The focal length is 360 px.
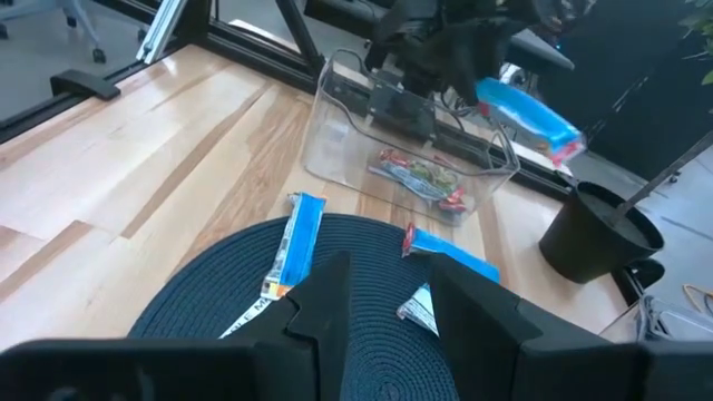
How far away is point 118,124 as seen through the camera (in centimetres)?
38.2

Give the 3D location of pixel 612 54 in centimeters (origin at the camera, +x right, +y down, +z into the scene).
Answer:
(237.7, -139.2, 335.4)

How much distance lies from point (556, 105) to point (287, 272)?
421.6 cm

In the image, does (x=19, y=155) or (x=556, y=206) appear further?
(x=556, y=206)

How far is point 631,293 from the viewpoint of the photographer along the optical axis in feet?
1.65

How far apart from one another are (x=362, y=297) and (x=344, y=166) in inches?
6.64

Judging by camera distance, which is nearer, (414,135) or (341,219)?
(341,219)

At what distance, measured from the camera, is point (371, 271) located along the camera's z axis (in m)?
0.36

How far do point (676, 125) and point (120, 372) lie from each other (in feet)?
15.17

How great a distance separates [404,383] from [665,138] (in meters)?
4.45

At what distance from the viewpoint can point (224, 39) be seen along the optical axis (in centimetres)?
58.8

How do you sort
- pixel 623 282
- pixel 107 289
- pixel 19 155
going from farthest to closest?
pixel 623 282 > pixel 19 155 > pixel 107 289

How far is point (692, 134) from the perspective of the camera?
3.41m

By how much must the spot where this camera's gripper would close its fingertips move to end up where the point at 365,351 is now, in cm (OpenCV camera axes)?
(-0.4, 10.3, 18.7)

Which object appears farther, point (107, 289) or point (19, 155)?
point (19, 155)

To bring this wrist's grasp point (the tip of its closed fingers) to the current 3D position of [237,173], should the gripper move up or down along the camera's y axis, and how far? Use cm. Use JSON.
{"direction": "up", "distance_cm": 5.1}

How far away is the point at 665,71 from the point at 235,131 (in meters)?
4.19

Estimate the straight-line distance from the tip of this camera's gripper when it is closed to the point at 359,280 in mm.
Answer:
246

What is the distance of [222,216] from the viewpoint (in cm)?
34.5

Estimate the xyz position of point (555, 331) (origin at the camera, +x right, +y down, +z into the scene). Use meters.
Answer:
(0.034, 0.022, 0.061)

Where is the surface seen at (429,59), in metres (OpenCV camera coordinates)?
(0.073, -0.146, 0.368)

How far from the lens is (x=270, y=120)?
49.5cm

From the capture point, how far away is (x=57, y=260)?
0.26 metres

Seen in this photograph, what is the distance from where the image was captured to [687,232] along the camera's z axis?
325.6cm

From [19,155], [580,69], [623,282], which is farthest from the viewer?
[580,69]

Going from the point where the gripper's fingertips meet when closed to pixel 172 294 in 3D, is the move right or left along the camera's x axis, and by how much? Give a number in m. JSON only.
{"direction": "left", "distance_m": 0.150}

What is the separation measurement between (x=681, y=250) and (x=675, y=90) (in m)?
1.47
